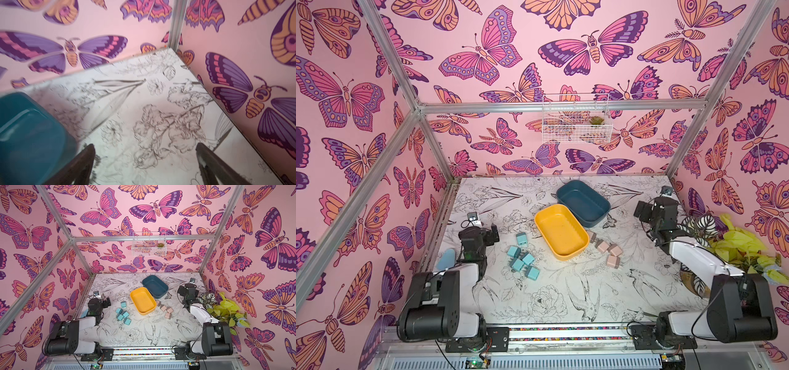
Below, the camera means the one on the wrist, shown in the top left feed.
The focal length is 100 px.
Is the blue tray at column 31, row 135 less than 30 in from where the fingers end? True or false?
True

